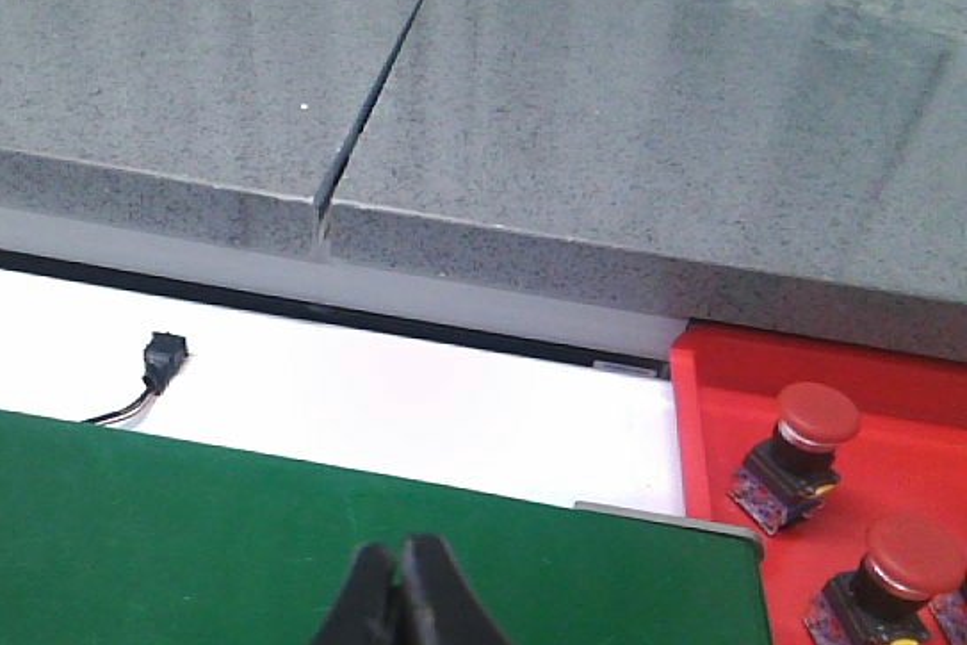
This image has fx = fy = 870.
### How long is a straight line from the fingertips to the red cap seen at x=918, y=560?
~318 mm

### how much to nudge the hand left or right for the long green conveyor belt
left 123 mm

### In the direction the gripper is pointing, how far off is the long green conveyor belt?
~174 mm

